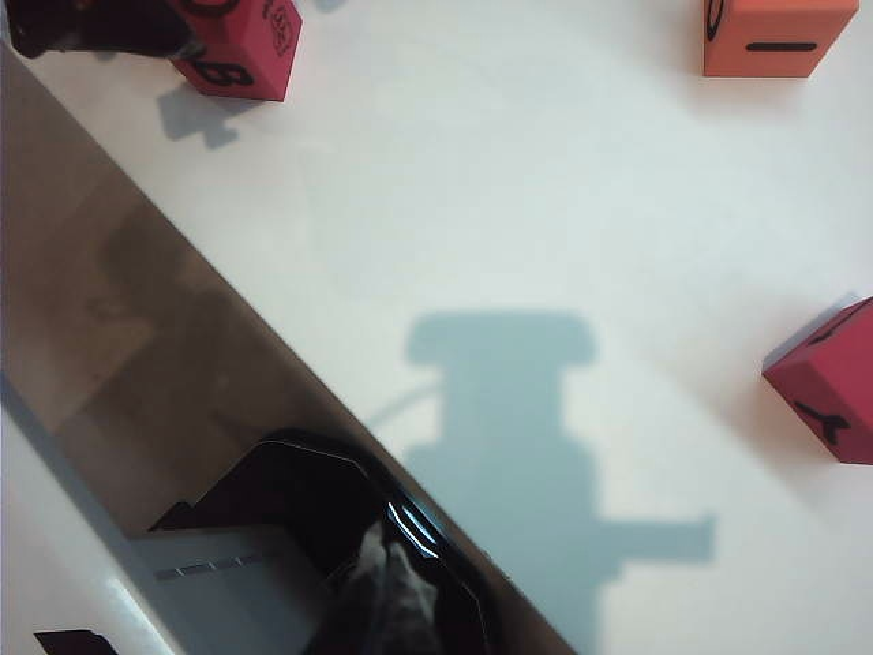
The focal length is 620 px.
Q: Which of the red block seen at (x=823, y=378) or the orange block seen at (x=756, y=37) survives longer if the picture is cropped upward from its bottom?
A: the orange block
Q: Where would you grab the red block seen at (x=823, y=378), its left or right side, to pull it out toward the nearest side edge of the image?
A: right
